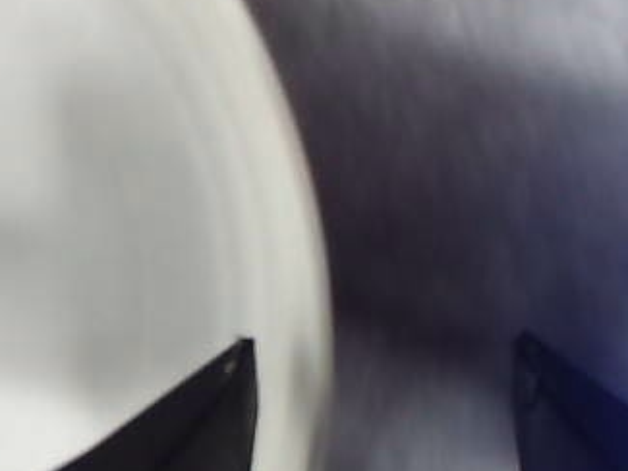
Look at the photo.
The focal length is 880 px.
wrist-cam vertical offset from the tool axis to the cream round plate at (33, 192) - 2cm up
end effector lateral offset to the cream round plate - 6cm to the left
